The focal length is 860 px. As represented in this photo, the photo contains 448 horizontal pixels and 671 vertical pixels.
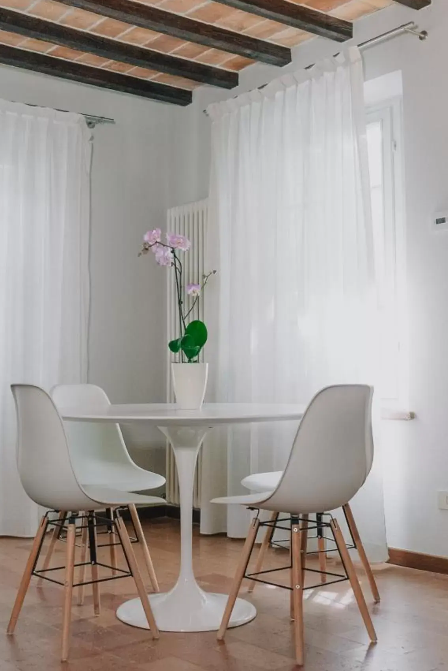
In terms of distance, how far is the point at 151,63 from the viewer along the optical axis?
16.1 ft

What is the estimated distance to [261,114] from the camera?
4.80 m

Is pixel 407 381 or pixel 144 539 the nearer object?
pixel 144 539

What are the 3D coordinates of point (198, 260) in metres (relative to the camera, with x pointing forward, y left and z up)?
(5.29, 0.16, 0.46)

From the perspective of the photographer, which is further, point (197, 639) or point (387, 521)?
point (387, 521)

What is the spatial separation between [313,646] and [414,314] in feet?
5.91

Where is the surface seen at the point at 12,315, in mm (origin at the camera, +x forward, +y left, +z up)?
(4854, 1198, 112)

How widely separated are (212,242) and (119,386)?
111 centimetres

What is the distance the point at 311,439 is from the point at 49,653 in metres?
1.06

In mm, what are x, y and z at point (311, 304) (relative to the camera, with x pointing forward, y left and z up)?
(4454, -450, 158)

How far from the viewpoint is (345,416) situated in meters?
2.76

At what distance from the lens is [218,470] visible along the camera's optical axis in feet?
16.4

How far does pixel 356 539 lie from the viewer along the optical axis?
317 cm

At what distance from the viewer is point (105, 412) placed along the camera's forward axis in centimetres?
323

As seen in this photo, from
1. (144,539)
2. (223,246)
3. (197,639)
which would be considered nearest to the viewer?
(197,639)

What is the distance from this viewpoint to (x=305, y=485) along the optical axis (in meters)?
2.73

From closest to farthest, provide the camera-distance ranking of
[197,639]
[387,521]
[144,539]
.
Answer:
1. [197,639]
2. [144,539]
3. [387,521]

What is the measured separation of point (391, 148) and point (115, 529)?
8.16 feet

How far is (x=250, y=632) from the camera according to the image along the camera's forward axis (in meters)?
2.98

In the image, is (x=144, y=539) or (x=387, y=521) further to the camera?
(x=387, y=521)

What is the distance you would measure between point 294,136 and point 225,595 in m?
2.43

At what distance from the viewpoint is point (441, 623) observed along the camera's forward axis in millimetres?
3097

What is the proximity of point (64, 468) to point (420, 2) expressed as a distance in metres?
2.78
